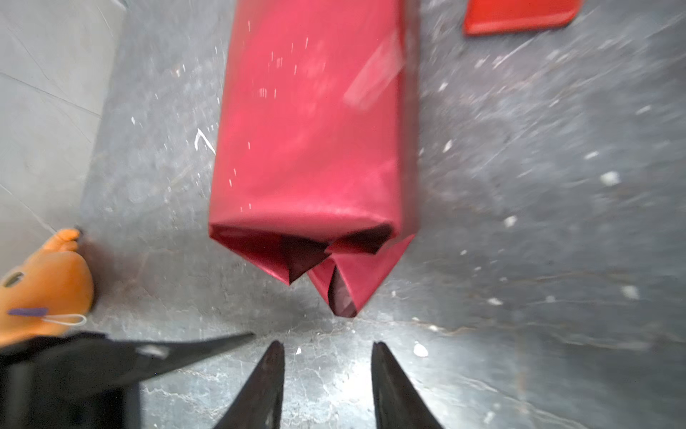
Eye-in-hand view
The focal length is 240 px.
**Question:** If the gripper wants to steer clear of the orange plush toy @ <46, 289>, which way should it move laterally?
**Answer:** Right

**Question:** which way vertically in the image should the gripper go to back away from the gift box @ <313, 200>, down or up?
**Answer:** Down

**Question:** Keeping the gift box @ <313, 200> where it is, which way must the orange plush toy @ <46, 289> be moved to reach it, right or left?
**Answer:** Right

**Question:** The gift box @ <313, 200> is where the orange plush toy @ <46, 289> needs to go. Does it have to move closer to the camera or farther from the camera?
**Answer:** Closer

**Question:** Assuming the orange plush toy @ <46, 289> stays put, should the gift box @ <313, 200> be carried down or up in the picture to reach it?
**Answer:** Down

